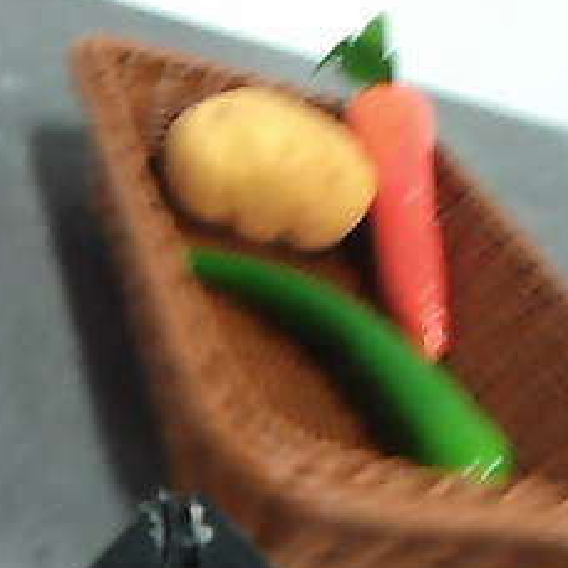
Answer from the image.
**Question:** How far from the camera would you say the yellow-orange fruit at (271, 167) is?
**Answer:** 17.9 inches

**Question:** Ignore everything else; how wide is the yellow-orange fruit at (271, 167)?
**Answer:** 3.6 inches

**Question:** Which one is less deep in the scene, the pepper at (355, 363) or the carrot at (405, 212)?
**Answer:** The pepper

